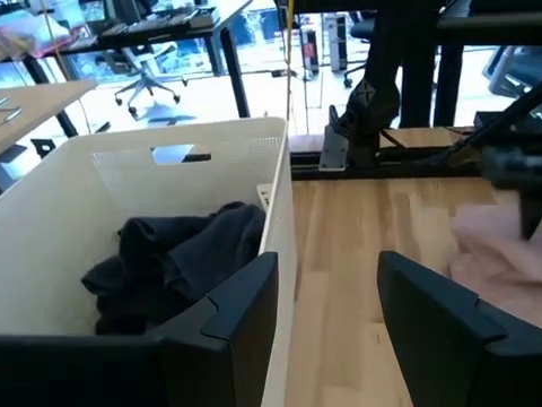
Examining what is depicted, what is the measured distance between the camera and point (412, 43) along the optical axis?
85.7 centimetres

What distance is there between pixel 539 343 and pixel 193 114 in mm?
2978

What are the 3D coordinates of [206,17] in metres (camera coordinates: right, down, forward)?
(-0.334, -0.963, 1.912)

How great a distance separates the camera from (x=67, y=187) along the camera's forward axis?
1.556 feet

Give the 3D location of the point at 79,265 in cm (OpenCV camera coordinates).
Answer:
(-24.4, 7.9, 47.4)

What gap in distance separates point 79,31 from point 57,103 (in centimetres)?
123.8

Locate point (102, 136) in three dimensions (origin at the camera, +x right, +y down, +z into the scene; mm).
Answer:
(-222, -88, 490)

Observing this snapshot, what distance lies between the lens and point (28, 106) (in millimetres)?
1240

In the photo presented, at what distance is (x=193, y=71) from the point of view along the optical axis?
339.8cm

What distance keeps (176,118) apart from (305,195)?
243.8cm

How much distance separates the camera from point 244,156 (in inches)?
18.44

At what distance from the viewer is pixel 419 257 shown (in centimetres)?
51.9

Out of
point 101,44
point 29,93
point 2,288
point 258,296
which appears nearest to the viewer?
point 258,296

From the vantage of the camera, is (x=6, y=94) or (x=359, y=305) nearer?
(x=359, y=305)

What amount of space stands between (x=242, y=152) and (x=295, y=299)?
0.211 meters

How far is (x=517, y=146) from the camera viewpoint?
2.168 ft

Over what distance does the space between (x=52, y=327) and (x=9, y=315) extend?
5.6 centimetres

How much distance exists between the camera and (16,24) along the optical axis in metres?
2.036

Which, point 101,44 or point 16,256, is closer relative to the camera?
point 16,256

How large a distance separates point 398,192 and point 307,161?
0.647ft

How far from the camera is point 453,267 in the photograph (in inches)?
19.32

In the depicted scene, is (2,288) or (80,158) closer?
(2,288)

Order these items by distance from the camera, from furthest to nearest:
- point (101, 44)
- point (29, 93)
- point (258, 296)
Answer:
point (101, 44), point (29, 93), point (258, 296)
